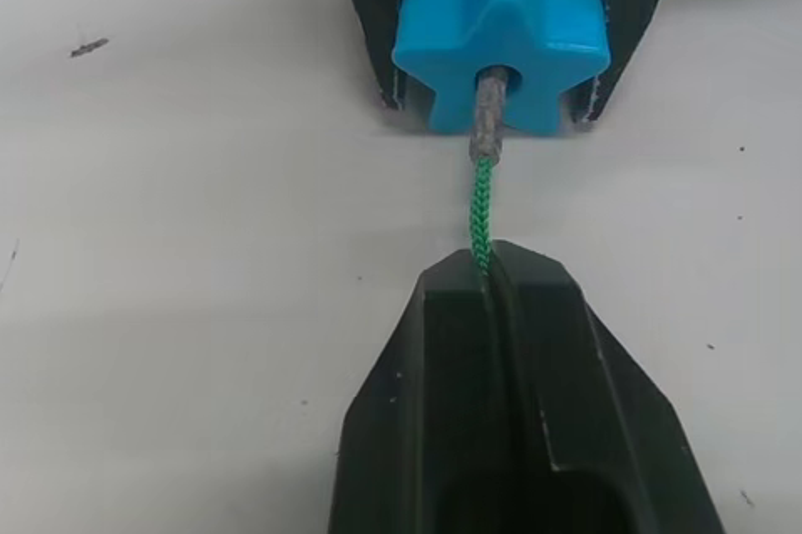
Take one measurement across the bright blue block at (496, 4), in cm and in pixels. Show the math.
Actual span ≈ 3.1 cm
Opposite edges: (403, 3), (604, 7)
Span in the image = √((604 - 403)² + (7 - 3)²) = 201 px
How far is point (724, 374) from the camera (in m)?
0.093
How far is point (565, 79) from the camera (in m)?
0.102
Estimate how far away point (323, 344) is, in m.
0.097
